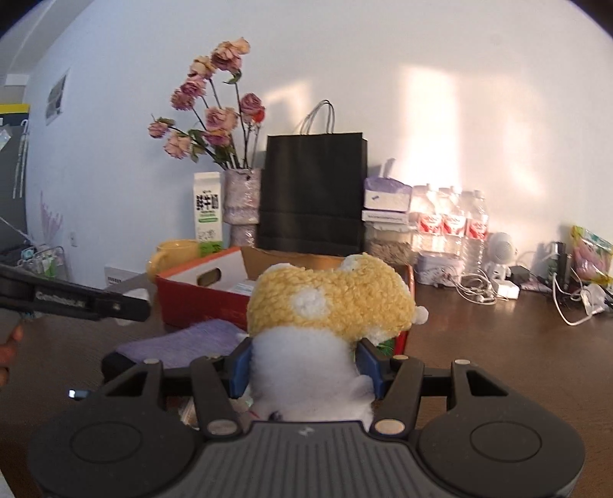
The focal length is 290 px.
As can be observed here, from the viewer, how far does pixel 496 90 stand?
515 millimetres

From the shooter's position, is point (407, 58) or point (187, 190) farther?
point (187, 190)

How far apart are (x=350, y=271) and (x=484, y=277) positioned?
567mm

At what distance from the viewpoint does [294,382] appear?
10.8 centimetres

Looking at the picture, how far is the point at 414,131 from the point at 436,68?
211mm

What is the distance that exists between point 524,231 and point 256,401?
799mm

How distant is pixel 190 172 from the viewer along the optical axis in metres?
0.878

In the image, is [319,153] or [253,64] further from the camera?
[253,64]

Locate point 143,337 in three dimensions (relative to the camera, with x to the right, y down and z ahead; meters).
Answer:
(-0.225, 0.083, 0.337)

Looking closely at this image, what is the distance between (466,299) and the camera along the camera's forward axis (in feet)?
1.675

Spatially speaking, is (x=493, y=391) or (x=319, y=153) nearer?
(x=493, y=391)

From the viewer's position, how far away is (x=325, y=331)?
129 mm

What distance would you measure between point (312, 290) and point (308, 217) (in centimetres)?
55.6

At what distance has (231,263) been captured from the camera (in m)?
0.525

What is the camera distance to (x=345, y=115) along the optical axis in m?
0.676

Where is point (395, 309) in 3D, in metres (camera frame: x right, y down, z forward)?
(0.047, 0.017, 0.146)

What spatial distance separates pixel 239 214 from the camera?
71.8 centimetres

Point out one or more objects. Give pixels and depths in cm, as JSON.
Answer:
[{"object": "yellow-and-white plush toy", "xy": [326, 302], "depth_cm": 13.5}, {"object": "purple cloth", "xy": [191, 340], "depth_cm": 24.7}]
